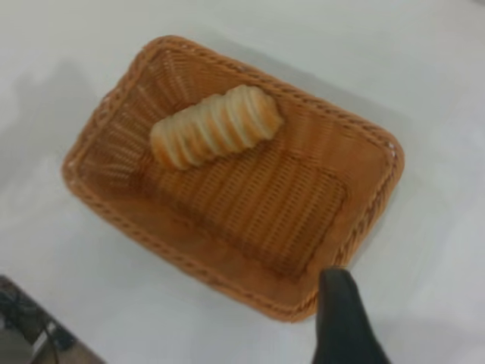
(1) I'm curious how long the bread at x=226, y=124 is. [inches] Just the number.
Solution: 5.5
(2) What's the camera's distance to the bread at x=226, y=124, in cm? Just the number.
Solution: 46.2
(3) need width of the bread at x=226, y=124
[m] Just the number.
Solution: 0.062
